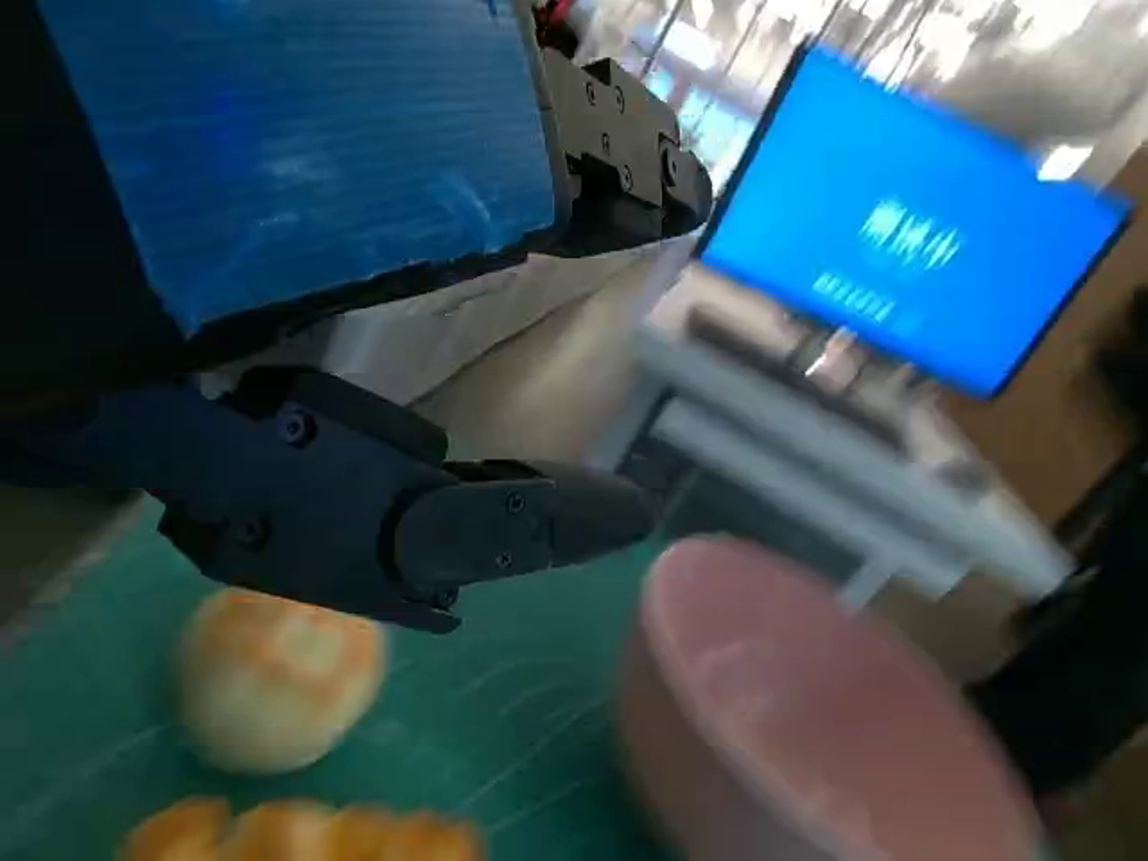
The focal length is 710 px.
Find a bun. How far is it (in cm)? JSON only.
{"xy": [280, 673], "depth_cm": 24.2}
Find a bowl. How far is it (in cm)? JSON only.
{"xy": [808, 711], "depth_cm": 38.7}
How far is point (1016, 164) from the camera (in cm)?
100.9
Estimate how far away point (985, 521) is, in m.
1.040
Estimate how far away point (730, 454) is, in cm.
101.6
